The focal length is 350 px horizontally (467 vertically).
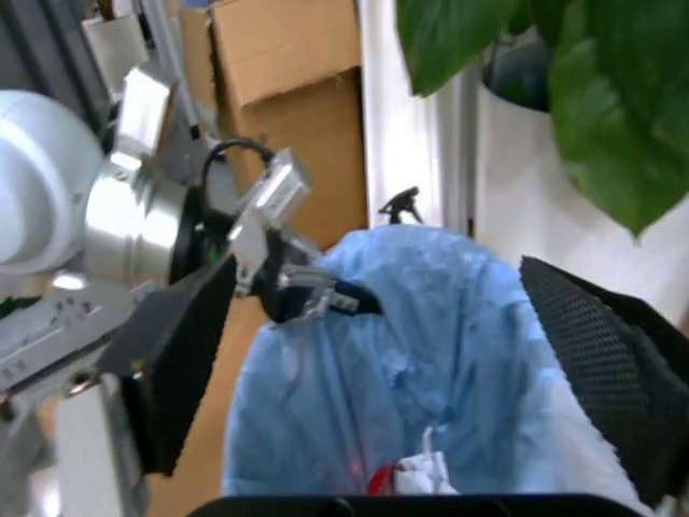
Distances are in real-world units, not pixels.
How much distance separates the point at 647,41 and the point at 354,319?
0.33m

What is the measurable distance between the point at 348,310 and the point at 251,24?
651 mm

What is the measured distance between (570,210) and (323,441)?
0.41 meters

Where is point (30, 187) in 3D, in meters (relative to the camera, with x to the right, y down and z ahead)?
(-0.195, -0.035, 0.217)

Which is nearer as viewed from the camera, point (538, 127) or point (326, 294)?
point (326, 294)

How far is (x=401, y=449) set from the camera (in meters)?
0.41

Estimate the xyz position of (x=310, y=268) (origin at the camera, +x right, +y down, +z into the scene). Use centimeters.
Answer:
(-2.7, 0.5, 30.5)

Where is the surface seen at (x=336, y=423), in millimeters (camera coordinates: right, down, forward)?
(-5, 127, 365)

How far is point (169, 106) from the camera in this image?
0.25 metres

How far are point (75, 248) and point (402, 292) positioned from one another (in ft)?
0.85

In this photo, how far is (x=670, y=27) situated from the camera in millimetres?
294

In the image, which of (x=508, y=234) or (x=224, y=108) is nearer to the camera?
(x=508, y=234)

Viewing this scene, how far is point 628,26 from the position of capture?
0.32 metres

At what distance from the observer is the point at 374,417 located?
1.275 ft

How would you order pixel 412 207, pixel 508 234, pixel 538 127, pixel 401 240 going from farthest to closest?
pixel 412 207
pixel 508 234
pixel 538 127
pixel 401 240

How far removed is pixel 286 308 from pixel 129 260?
0.12m

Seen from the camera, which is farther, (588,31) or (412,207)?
(412,207)

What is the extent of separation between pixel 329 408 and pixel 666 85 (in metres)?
0.38

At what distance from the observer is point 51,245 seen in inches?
9.10

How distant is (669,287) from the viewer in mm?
503

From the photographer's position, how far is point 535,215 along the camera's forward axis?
0.52 metres

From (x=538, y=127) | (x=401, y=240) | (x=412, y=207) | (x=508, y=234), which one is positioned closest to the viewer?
(x=401, y=240)

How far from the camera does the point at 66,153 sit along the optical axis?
23.3cm
